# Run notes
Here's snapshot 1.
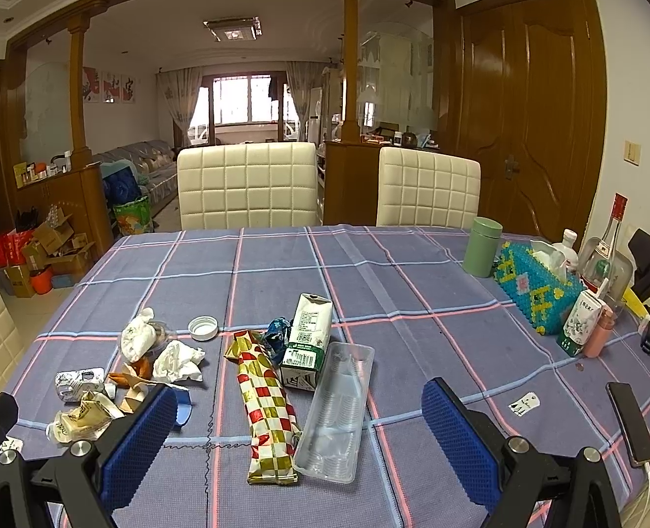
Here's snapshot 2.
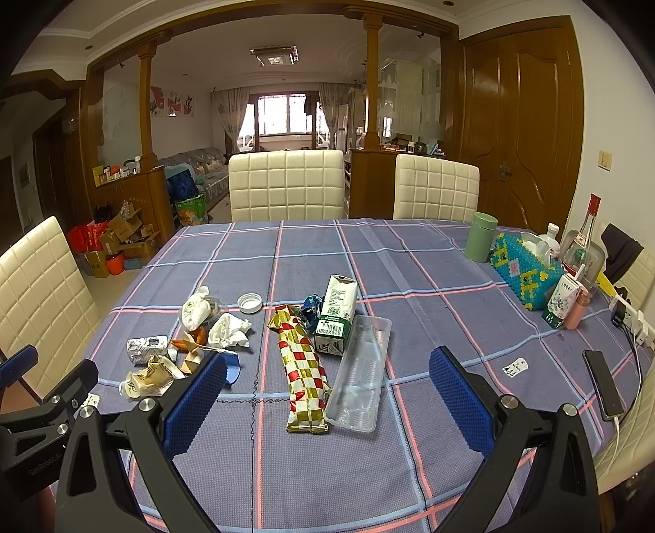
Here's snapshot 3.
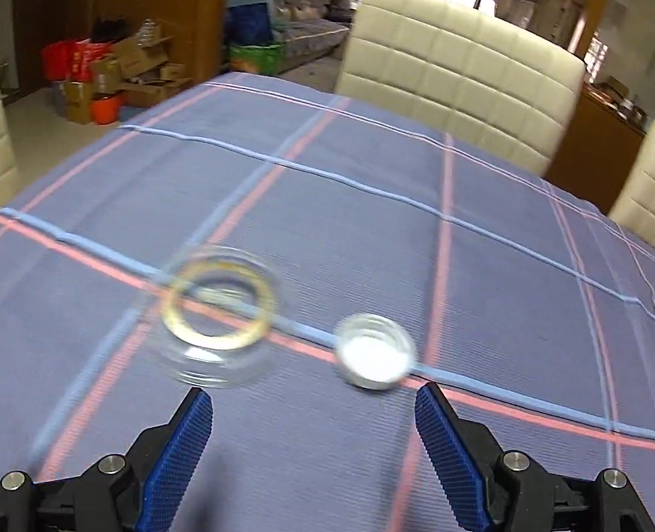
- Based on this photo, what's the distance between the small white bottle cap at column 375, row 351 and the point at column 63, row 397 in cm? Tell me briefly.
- Approximately 15.7 centimeters.
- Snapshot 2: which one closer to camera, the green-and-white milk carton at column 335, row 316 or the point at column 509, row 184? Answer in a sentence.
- The closer one is the green-and-white milk carton at column 335, row 316.
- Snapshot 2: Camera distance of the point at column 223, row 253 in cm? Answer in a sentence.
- I'd say 54.5 centimeters.
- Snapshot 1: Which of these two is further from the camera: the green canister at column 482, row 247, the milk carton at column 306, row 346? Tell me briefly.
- Looks like the green canister.
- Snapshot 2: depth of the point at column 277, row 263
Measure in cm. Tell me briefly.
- 50.9 centimeters from the camera.
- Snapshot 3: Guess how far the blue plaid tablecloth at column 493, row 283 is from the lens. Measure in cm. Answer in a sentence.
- The depth is 25.3 centimeters.
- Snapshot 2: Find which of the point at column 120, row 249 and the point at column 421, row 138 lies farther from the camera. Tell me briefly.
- Looks like the point at column 421, row 138.
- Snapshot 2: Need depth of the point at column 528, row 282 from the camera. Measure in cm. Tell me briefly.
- Approximately 38.5 centimeters.
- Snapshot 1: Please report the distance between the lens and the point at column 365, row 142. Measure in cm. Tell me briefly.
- 201.4 centimeters.
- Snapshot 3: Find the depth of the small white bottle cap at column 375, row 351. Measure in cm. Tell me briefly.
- Around 18.0 centimeters.
